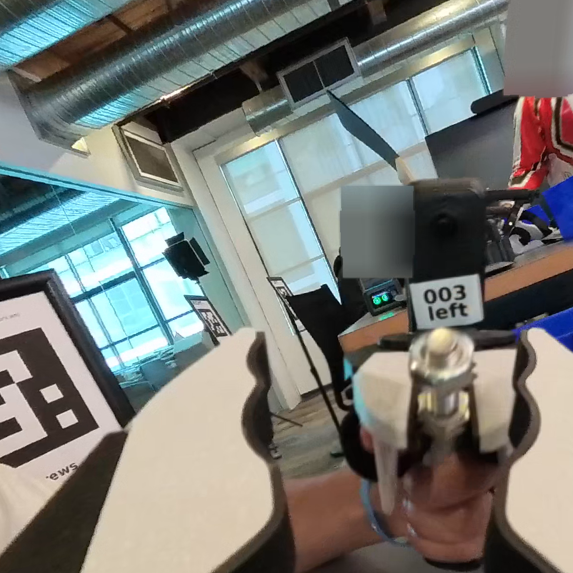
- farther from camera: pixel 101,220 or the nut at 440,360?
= pixel 101,220
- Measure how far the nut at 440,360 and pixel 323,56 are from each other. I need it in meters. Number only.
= 4.672
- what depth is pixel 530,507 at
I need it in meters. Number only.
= 0.062
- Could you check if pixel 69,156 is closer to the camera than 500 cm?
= Yes
